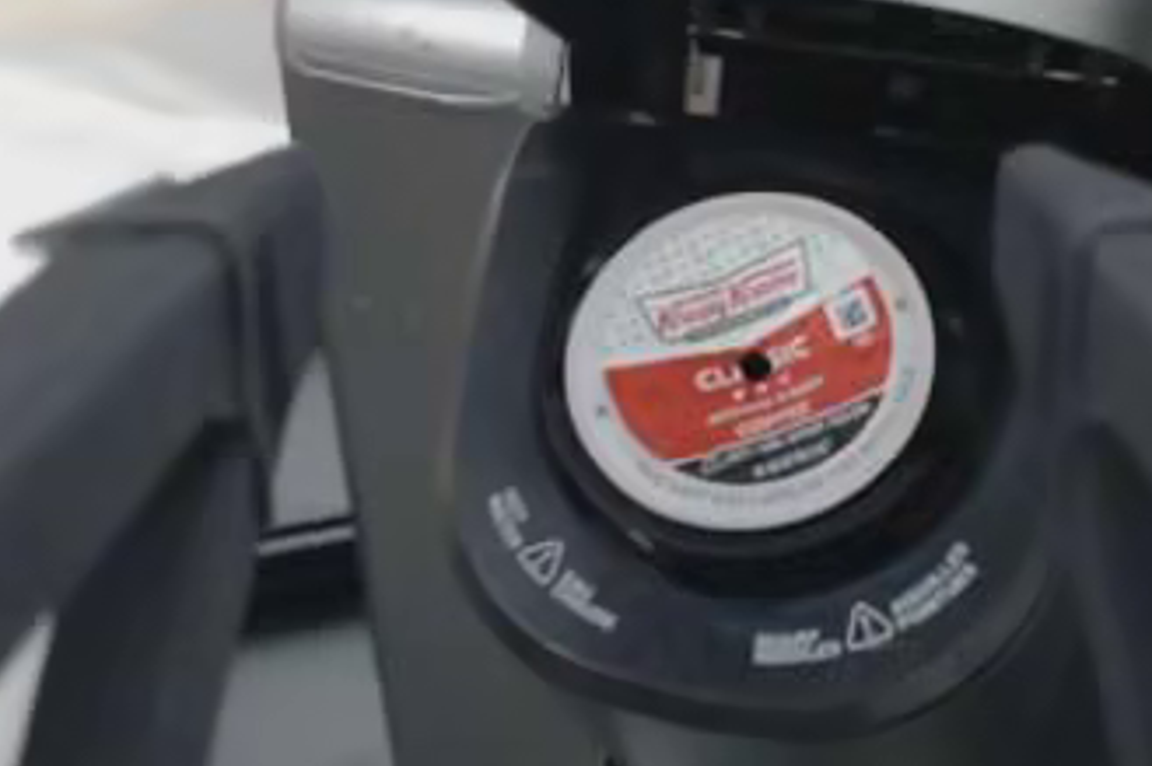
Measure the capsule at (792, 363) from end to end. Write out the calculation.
Physical size ≈ 5.1 cm
Opposite edges: (565, 363), (933, 363)
Size in pixels = 933 − 565 = 368 px
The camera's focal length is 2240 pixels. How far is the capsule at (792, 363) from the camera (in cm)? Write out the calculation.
Distance = focal length × physical size / size in pixels = 2240 × 5.1 / 368 = 31.0 cm
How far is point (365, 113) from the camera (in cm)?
39.5
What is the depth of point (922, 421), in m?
0.29
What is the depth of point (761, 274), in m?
0.31
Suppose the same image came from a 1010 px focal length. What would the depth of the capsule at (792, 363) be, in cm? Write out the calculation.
Distance = focal length × physical size / size in pixels = 1010 × 5.1 / 368 = 14.0 cm
